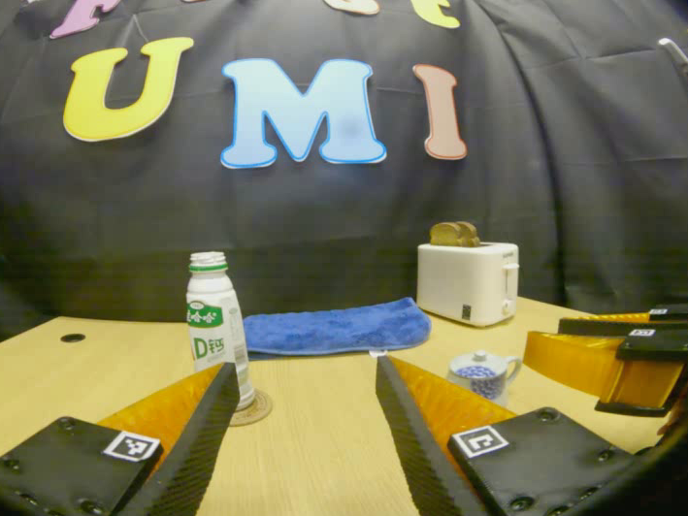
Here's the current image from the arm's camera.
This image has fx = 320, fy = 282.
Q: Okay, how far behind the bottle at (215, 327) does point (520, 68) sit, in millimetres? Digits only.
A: 498
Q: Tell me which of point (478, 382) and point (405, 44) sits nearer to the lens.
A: point (478, 382)
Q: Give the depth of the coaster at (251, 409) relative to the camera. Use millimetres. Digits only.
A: 318
